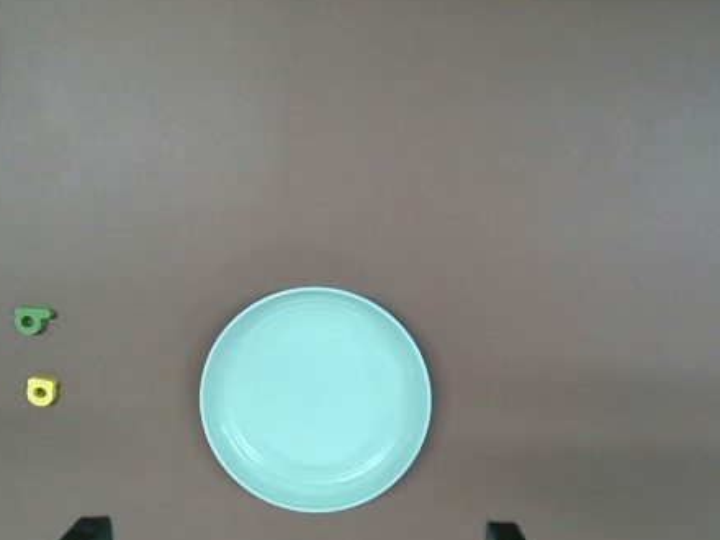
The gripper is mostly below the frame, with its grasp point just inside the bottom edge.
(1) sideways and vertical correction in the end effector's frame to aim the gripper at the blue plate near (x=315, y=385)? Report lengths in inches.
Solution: It's 0.5 in to the left and 2.2 in down in the gripper's frame.
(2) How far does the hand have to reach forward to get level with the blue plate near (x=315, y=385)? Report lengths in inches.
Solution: Estimated 15.5 in.
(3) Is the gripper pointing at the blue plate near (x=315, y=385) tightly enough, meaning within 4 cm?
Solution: nope
